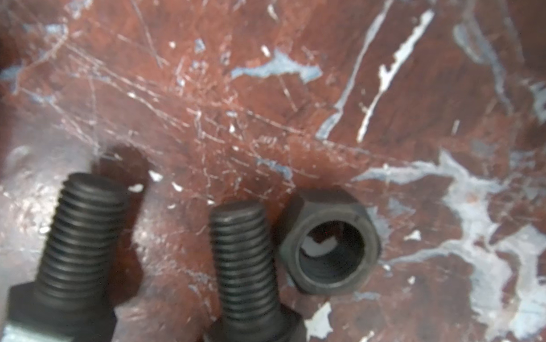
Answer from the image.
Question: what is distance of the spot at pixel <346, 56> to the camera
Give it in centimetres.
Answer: 7.9

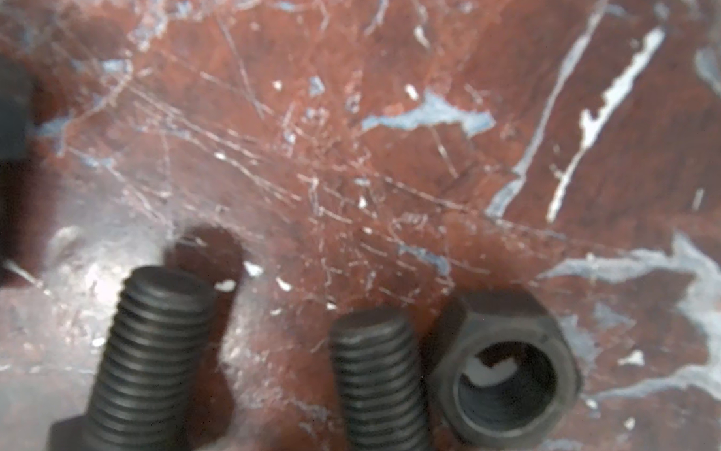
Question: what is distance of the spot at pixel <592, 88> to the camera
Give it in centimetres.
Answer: 7.6

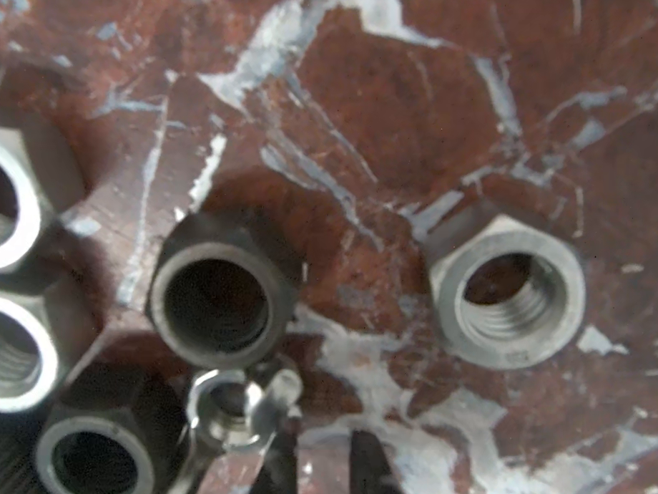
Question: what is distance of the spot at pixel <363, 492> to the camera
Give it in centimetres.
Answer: 8.2

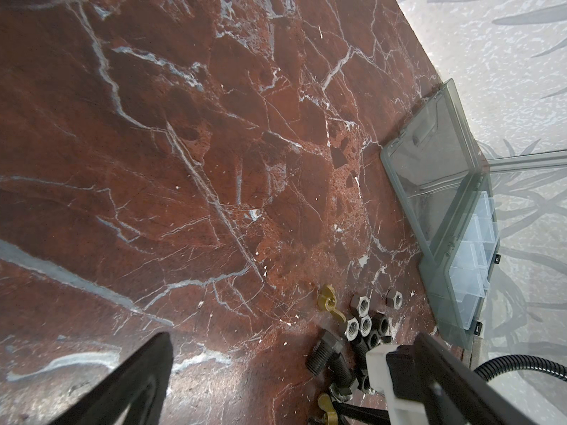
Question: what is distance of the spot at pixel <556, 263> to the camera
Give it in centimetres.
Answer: 57.3

